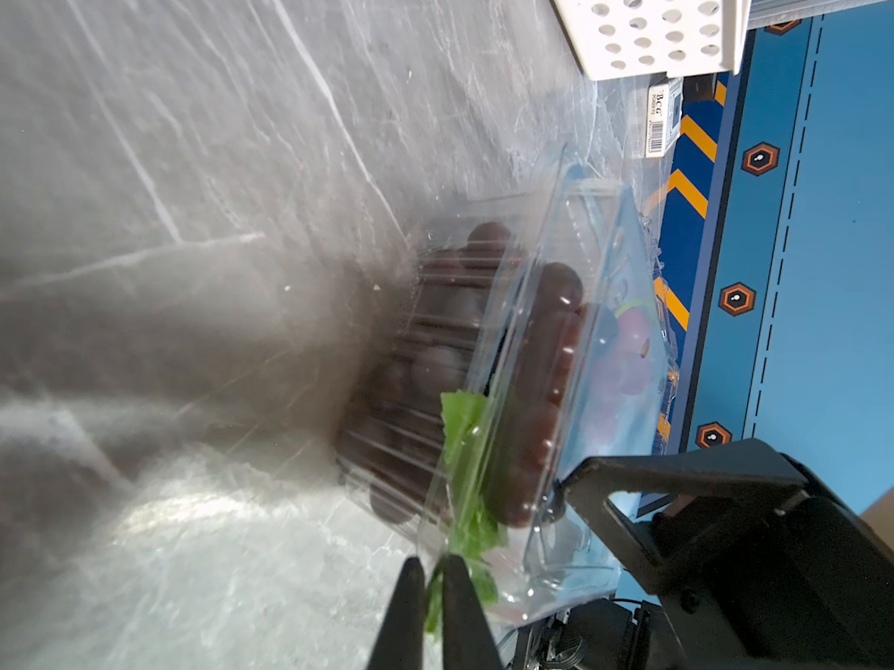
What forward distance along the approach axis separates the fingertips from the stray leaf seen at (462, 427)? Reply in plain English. The remaining forward travel before the fingers are even with the stray leaf seen at (462, 427) is 2.7 cm.
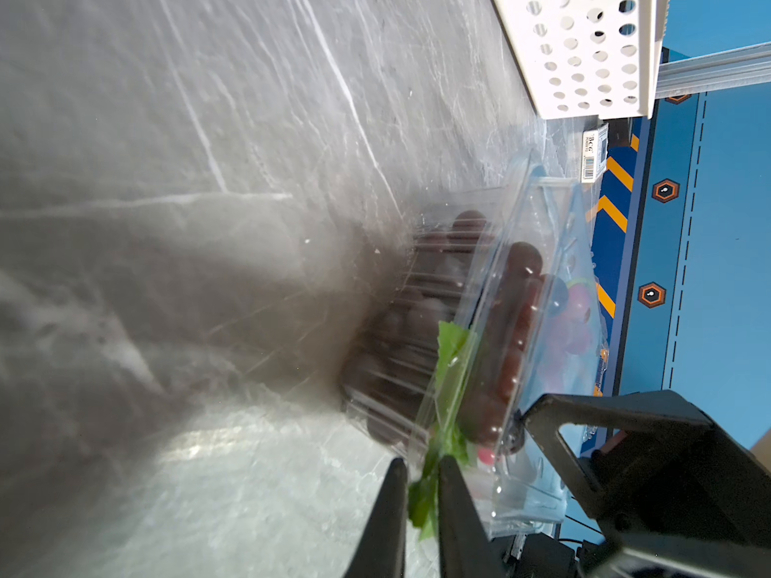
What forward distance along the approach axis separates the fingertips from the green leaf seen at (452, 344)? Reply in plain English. The remaining forward travel before the fingers are even with the green leaf seen at (452, 344) is 2.9 cm.
